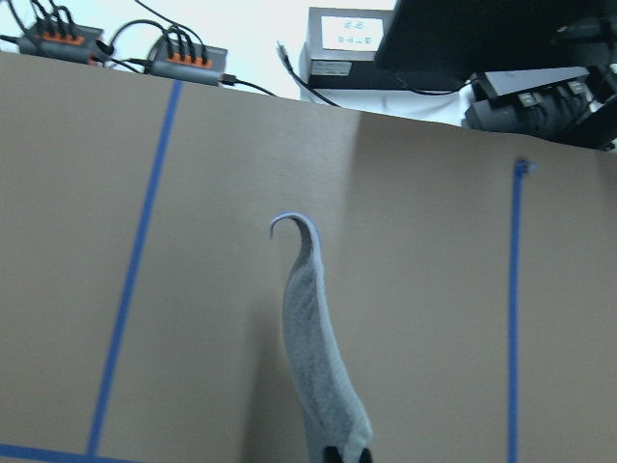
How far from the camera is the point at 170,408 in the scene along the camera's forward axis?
1.391 feet

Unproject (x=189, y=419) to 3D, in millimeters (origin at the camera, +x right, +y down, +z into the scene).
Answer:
(-114, 179, 423)

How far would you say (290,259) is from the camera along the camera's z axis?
1.541 ft

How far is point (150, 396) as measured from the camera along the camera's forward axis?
425mm

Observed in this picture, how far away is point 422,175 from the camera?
506 mm

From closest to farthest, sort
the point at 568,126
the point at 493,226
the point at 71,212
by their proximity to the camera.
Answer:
1. the point at 71,212
2. the point at 493,226
3. the point at 568,126

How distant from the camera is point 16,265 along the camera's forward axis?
445mm

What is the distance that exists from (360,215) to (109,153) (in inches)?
11.01

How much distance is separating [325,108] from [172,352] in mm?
313

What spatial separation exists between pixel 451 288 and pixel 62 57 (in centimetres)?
56.5

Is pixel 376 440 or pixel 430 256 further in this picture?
pixel 430 256

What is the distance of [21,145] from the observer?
47.6 cm

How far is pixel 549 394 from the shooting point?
45.5cm

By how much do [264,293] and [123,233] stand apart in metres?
0.159

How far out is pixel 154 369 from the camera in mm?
432

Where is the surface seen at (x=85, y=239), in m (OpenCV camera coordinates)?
(-0.230, 0.010, 0.457)

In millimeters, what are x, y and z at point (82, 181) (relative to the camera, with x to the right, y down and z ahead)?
(-241, -51, 472)

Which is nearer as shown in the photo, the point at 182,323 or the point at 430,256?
the point at 182,323

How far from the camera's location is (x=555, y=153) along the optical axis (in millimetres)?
525

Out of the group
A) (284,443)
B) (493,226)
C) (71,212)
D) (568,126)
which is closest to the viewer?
(284,443)

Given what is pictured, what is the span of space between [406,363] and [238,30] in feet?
1.666

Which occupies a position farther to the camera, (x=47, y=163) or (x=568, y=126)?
(x=568, y=126)

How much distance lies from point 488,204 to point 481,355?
166 millimetres
